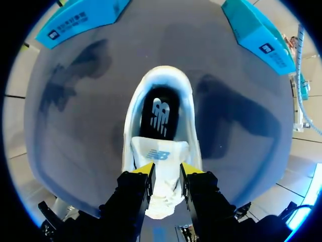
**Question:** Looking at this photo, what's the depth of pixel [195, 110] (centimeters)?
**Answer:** approximately 22.0 cm

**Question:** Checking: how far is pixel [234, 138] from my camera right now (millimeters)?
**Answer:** approximately 240 mm

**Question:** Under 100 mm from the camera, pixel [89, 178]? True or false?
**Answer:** false

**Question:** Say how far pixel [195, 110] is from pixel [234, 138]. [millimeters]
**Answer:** approximately 138 mm

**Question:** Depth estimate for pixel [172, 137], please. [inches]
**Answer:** approximately 6.7 in

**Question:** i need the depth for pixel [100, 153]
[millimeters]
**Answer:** approximately 197 mm

